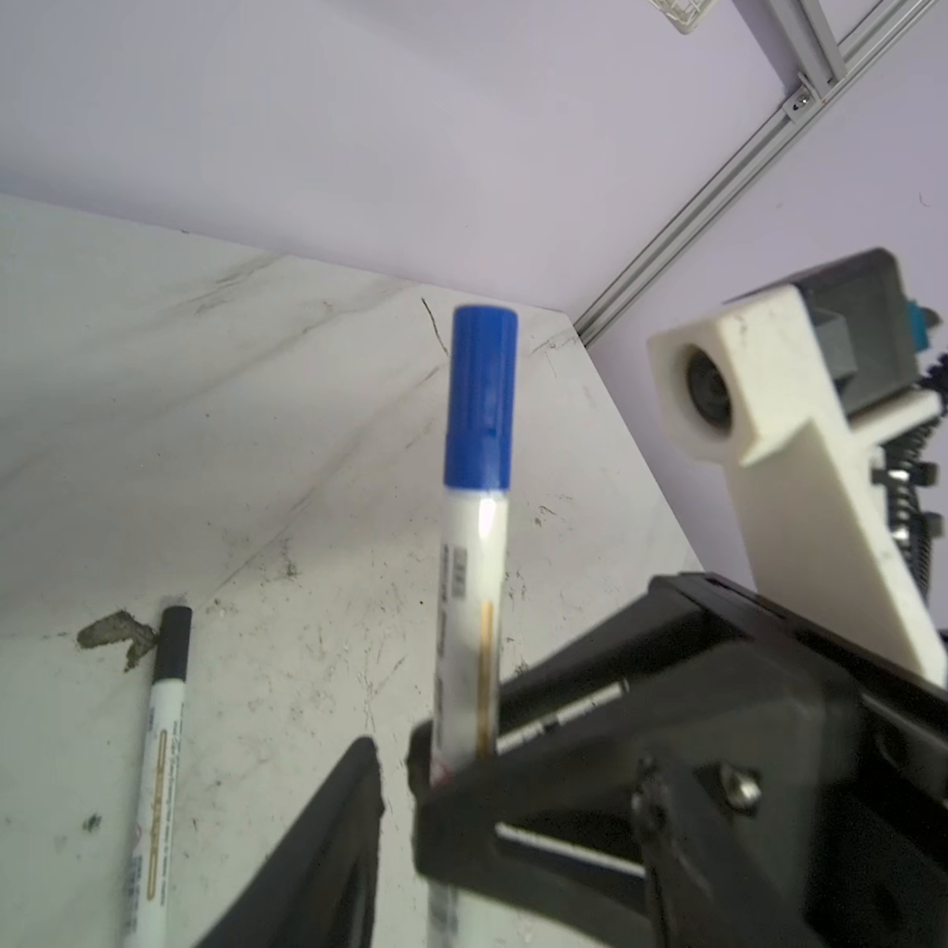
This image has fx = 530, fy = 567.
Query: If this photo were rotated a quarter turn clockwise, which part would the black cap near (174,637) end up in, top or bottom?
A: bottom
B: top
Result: B
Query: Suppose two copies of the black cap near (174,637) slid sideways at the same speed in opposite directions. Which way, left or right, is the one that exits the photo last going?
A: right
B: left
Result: A
